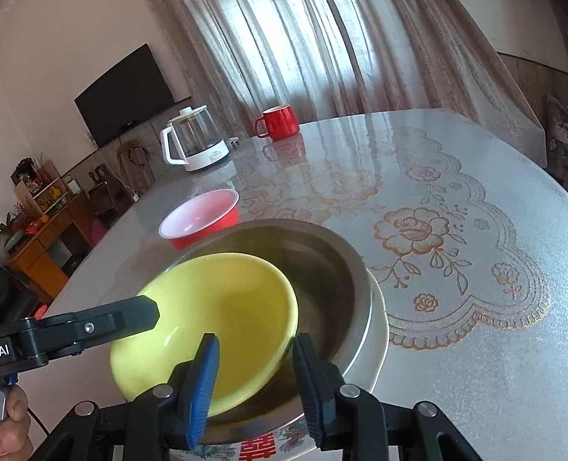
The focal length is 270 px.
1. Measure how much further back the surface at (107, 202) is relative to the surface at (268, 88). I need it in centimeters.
58.0 cm
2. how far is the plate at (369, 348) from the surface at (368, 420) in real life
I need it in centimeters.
7.8 cm
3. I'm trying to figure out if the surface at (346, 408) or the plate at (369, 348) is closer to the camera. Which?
The surface at (346, 408)
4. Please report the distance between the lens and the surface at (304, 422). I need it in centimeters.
10.9 cm
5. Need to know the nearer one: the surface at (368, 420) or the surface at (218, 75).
The surface at (368, 420)
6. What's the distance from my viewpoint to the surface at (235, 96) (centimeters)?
166.5 cm
